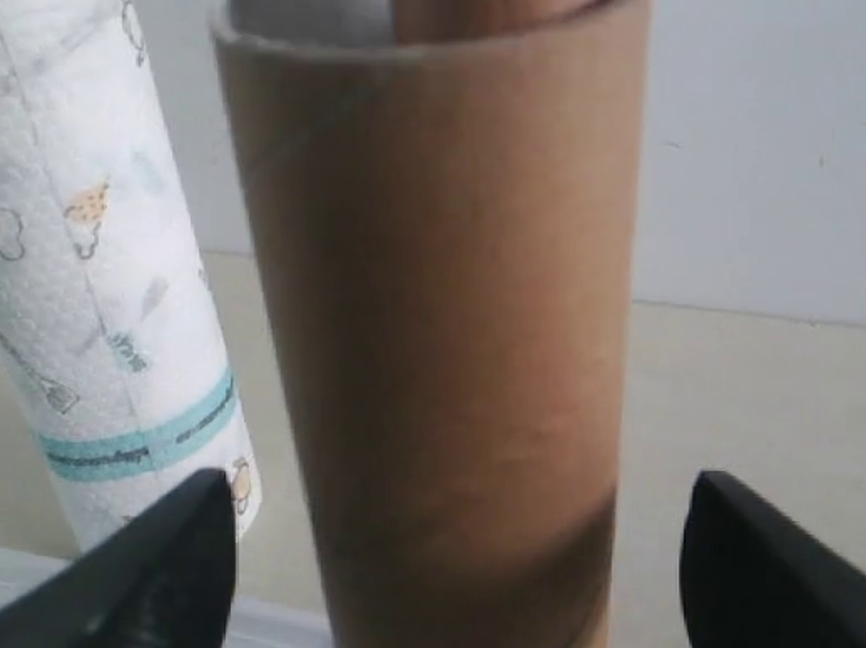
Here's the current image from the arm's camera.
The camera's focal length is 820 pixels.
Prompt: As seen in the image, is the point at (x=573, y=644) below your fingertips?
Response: yes

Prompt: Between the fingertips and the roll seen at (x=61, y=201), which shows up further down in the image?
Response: the fingertips

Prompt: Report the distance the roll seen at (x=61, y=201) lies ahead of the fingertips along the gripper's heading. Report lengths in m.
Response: 0.17 m

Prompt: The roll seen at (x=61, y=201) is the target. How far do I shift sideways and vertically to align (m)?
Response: left 0.13 m, then up 0.01 m

